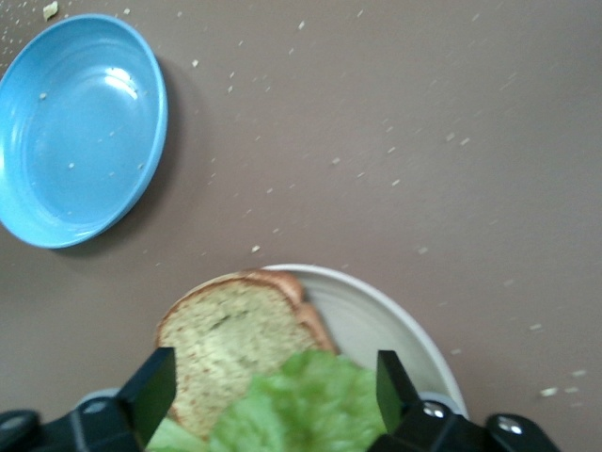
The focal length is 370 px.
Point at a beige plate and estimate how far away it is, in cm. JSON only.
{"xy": [364, 320], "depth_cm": 22.0}
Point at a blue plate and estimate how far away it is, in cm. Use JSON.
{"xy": [85, 98], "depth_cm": 33.1}
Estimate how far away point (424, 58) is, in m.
0.24
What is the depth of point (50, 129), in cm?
34.0
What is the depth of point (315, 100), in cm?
26.3
